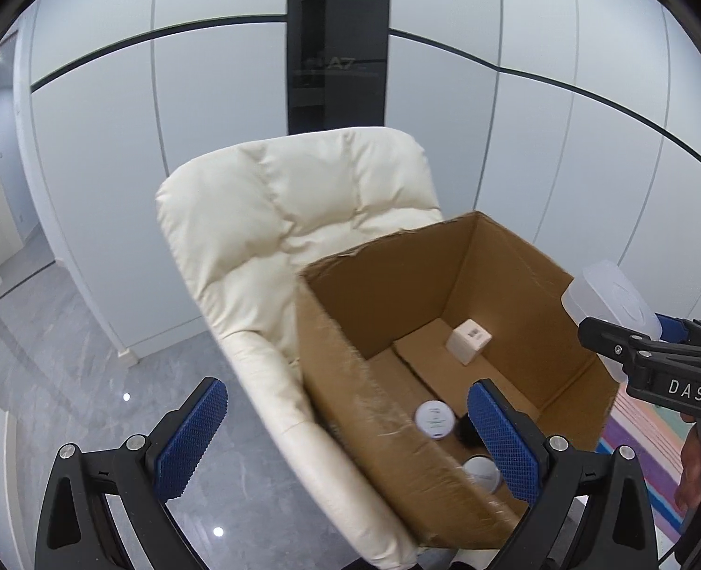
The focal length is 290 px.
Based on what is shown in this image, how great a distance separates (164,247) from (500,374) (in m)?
0.926

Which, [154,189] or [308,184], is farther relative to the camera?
[154,189]

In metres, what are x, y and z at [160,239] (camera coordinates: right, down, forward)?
(-0.573, -0.145, 0.724)

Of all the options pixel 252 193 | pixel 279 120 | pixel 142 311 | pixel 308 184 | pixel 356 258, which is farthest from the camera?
pixel 142 311

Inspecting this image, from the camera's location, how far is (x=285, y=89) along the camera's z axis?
0.684 meters

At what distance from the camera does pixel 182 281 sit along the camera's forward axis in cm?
84.0

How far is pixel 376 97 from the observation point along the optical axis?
85.4 cm

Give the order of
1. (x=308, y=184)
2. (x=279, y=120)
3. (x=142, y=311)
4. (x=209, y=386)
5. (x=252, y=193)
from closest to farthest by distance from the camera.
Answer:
1. (x=209, y=386)
2. (x=252, y=193)
3. (x=308, y=184)
4. (x=279, y=120)
5. (x=142, y=311)

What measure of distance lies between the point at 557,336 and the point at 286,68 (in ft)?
2.949

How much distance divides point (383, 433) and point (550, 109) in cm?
149.6

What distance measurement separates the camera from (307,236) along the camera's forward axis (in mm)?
477

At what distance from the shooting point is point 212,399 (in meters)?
0.088

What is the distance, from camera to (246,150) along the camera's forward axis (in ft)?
1.239

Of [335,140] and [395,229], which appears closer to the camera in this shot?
[335,140]

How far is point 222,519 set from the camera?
20.08 inches

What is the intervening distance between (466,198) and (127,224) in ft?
5.118

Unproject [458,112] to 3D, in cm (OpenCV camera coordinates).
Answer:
(49.5, -79.3, 107.6)

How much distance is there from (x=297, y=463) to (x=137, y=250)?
80.6 centimetres

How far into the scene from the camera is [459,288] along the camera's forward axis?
0.456m

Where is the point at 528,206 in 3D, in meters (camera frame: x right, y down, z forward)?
(0.919, -0.413, 1.246)

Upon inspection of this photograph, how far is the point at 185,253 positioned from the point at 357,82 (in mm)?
826

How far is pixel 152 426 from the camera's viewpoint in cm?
67.7

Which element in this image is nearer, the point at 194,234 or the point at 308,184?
the point at 194,234
